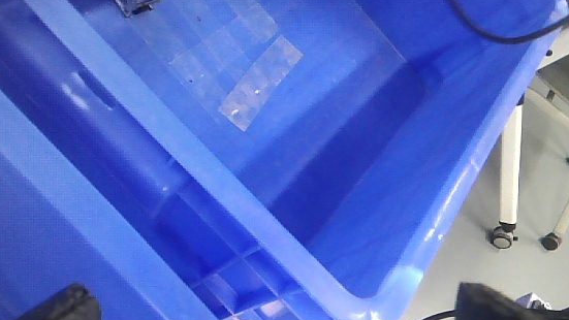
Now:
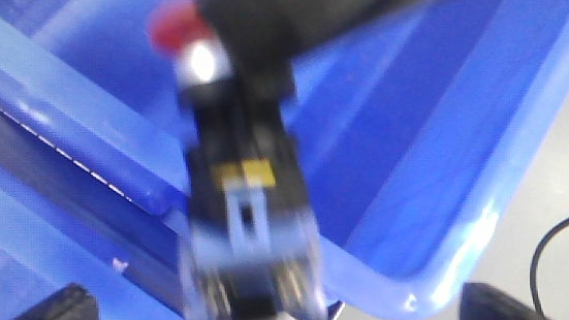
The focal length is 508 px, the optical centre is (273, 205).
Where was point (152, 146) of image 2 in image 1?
[190, 149]
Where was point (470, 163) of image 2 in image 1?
[401, 230]
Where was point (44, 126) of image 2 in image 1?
[82, 113]
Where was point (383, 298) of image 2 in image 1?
[351, 311]
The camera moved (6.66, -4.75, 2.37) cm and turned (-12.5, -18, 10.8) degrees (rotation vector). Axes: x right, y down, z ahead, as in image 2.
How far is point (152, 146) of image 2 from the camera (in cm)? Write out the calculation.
Same point in image 1: (190, 149)
Lens distortion: small
With the camera's turn undone = (190, 149) rotated by (12.5, 18, -10.8) degrees = (330, 35)
Shift in x = 330 − 152 = 178 px
Pixels from centre = 330 − 273 = 57 px
Depth = (focal length × move right − pixels from centre × move ahead) ÷ shift = (508 × 6.66 − 57 × 2.37) ÷ 178 = (3383.28 − 135.09) ÷ 178 = 3248.19 ÷ 178 = 18.2 cm
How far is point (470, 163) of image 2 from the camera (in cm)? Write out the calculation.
Same point in image 1: (401, 230)
Lens distortion: small
With the camera's turn undone = (401, 230) rotated by (12.5, 18, -10.8) degrees = (588, 68)
Shift in x = 588 − 470 = 118 px
Pixels from centre = 588 − 273 = 315 px
Depth = (focal length × move right − pixels from centre × move ahead) ÷ shift = (508 × 6.66 − 315 × 2.37) ÷ 118 = (3383.28 − 746.55) ÷ 118 = 2636.73 ÷ 118 = 22.3 cm
